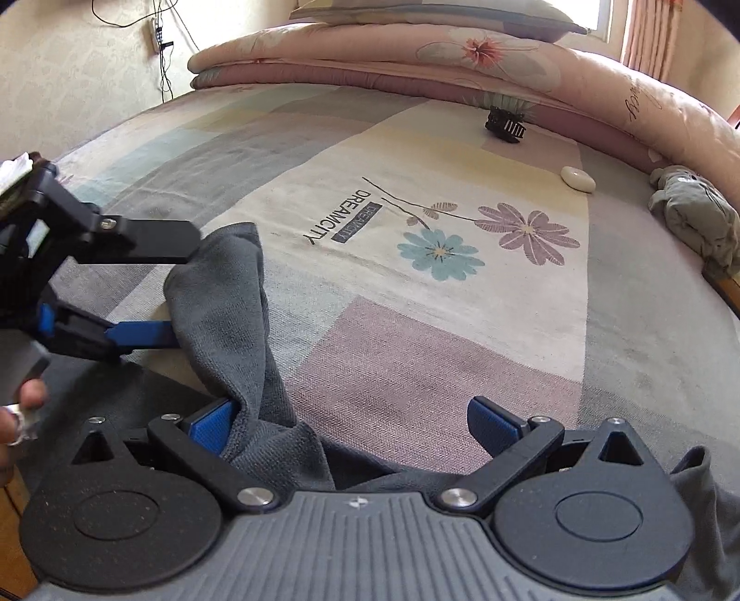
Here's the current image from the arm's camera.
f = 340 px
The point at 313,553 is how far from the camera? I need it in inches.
Depth: 1.7 inches.
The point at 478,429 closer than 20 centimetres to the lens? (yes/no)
Yes
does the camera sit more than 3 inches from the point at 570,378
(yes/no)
Yes
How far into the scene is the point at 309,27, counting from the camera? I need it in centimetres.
Depth: 68.6 centimetres.
